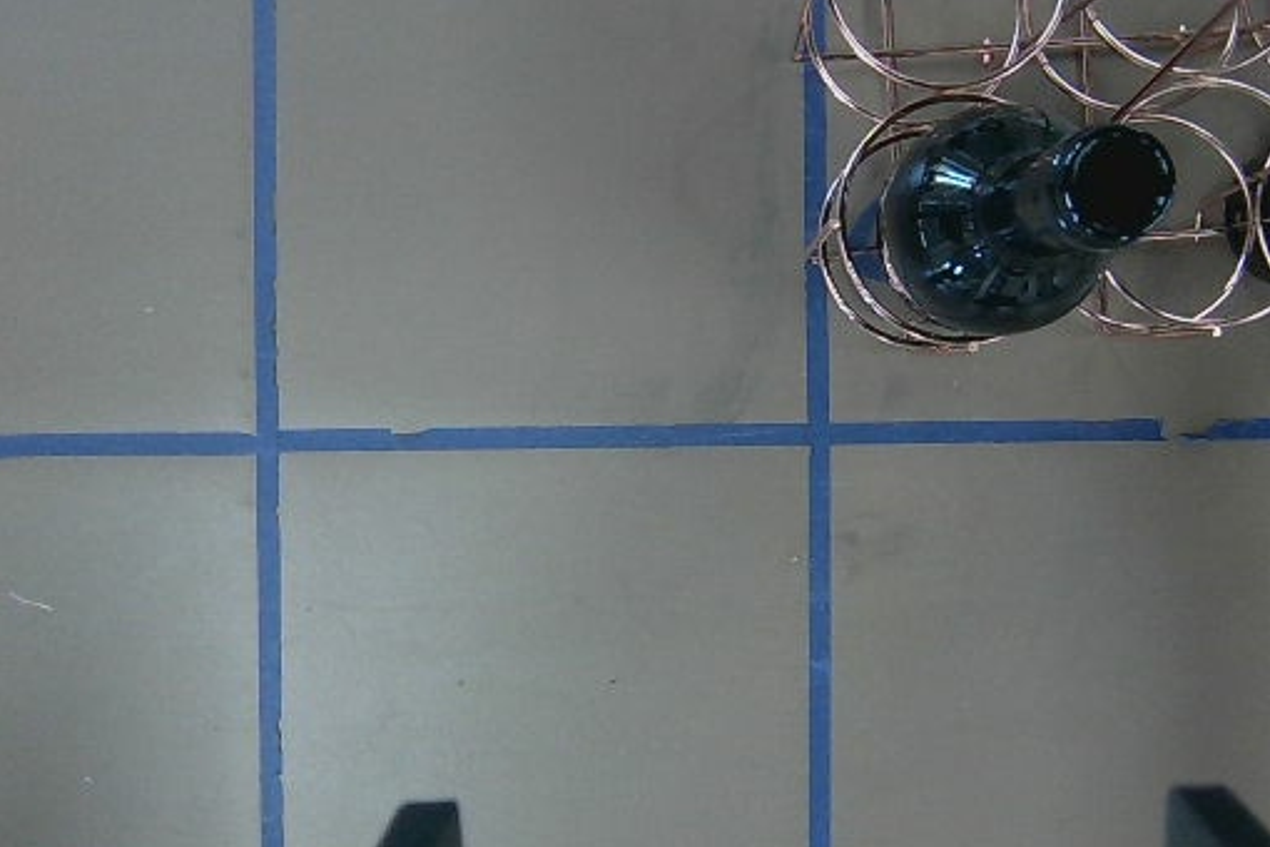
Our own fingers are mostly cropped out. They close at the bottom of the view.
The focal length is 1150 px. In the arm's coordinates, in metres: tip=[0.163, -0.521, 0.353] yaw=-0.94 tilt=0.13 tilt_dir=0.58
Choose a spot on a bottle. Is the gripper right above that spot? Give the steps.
Bottle: at (1004, 208)
Where the gripper would land: (746, 557)
Gap right in the image ≈ 0.068 m
Gap up in the image ≈ 0.115 m
Image right, in the arm's axes = (cos(yaw), sin(yaw)) = (cos(-0.94), sin(-0.94)) = (0.590, -0.808)
Image up, in the arm's axes = (-sin(yaw), cos(yaw)) = (0.808, 0.590)
Move = gap right × image right + gap up × image up = 0.068 × (0.590, -0.808) + 0.115 × (0.808, 0.590) = (0.133, 0.013) m
New position = tip + move = (0.163, -0.521) + (0.133, 0.013) = (0.296, -0.508) m
Length of the move = √(0.133² + 0.013²) = 0.134 m
Lined up (within 0.02 m)? 0.134 ≥ 0.02, so no
